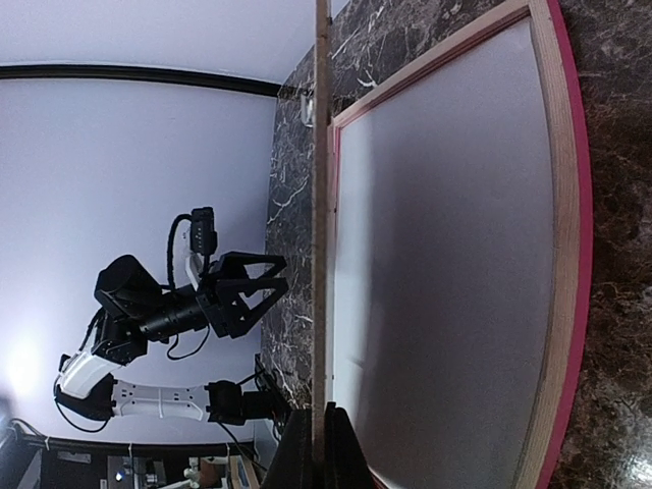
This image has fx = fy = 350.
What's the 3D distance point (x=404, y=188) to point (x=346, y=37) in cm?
It comes to 30.0 cm.
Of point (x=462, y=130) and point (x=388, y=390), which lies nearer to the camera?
Point (x=462, y=130) is closer to the camera.
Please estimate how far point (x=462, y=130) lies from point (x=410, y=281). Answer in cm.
roughly 14.2 cm
